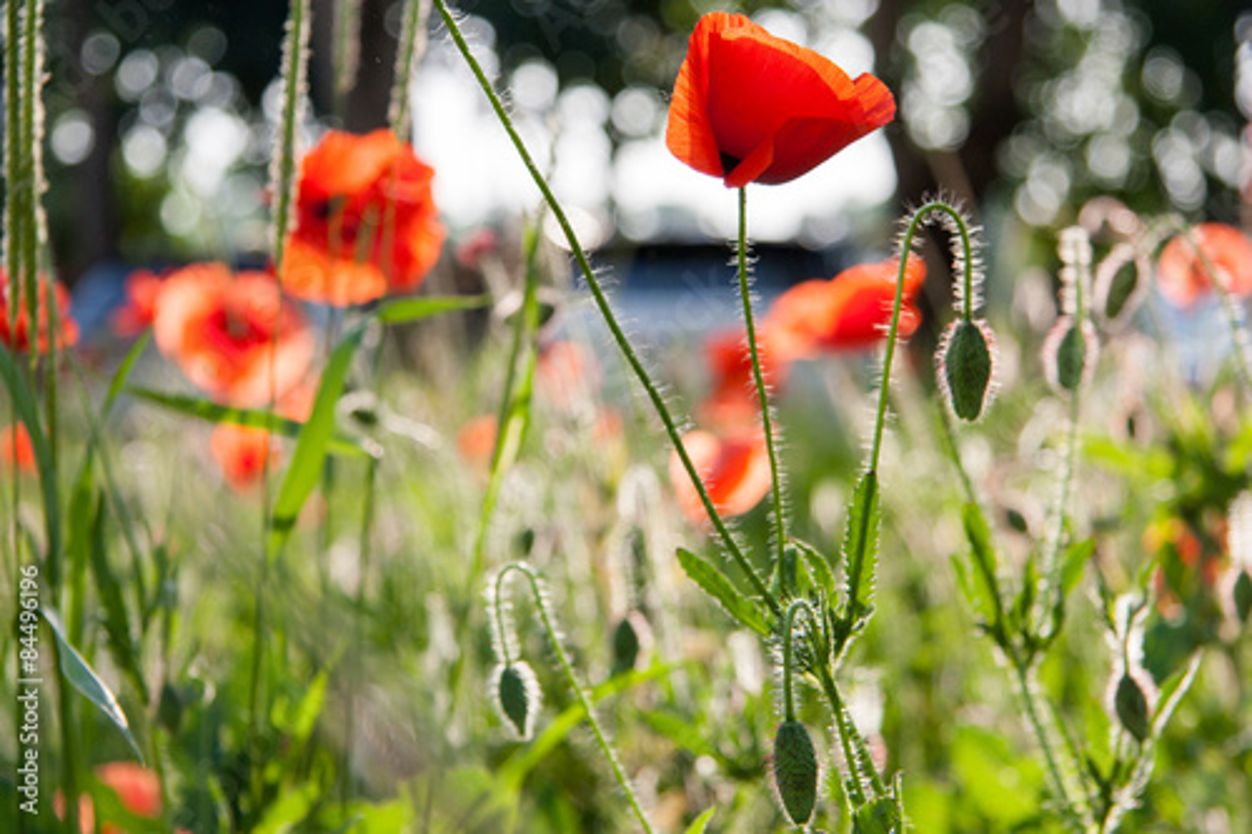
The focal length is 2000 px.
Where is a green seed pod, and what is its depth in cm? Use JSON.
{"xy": [795, 772], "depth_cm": 42.4}
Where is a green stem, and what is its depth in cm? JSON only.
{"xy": [759, 386], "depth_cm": 40.9}
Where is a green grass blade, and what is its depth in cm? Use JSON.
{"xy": [244, 419], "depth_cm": 57.6}
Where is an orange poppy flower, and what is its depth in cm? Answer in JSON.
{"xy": [764, 106], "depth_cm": 44.5}
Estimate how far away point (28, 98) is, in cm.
50.2
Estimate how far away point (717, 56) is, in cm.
44.5
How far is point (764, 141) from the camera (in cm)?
43.8
